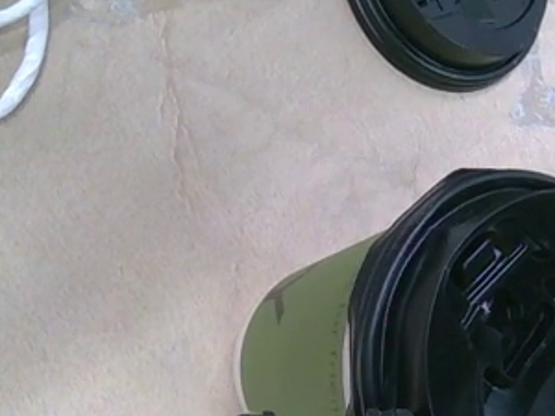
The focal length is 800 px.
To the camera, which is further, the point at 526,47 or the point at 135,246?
the point at 526,47

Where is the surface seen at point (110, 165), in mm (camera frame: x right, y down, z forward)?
(-49, -12, 250)

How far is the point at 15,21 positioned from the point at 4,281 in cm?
7.5

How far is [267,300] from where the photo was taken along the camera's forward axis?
0.23 meters

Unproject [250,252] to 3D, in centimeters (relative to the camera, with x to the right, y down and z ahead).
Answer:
(-0.8, 1.5, 26.3)

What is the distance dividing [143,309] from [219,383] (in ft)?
0.11

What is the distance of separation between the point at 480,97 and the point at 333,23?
2.62 inches

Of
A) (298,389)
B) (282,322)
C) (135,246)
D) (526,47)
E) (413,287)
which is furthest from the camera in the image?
(526,47)

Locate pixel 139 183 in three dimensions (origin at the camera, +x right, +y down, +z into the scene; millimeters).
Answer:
(-41, -7, 252)

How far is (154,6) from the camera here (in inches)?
10.37

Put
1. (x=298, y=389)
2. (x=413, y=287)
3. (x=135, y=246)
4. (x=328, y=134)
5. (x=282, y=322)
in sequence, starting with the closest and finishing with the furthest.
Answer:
(x=413, y=287), (x=298, y=389), (x=282, y=322), (x=135, y=246), (x=328, y=134)

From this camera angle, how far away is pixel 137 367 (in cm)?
24.3

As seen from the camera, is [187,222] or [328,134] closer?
[187,222]

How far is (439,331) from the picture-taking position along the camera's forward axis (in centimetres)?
14.8

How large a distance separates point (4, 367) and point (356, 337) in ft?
0.39

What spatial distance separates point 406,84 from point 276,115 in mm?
55

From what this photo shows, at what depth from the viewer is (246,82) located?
0.27 meters

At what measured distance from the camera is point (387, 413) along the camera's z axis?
138 millimetres

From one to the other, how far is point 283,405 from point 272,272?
7.9cm

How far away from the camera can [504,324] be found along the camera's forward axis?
156mm

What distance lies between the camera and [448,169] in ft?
0.98

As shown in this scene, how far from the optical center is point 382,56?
0.29m

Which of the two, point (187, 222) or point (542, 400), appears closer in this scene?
point (542, 400)
